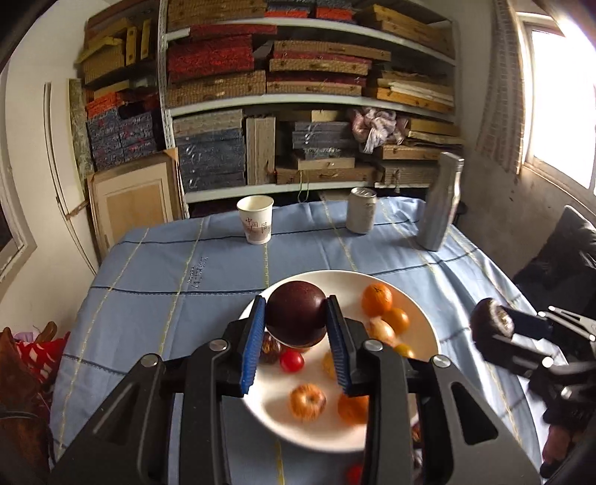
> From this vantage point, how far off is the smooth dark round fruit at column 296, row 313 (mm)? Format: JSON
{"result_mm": 112}
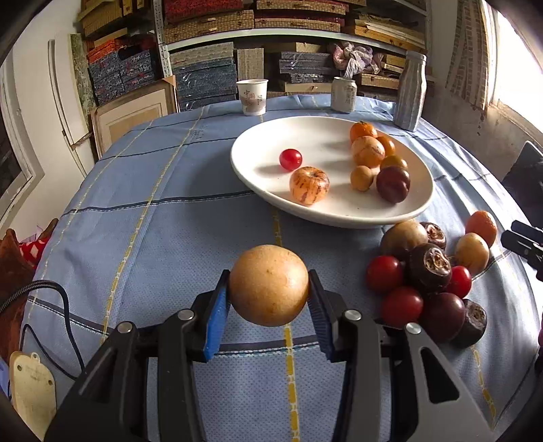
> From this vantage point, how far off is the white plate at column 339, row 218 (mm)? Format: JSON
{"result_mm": 150}
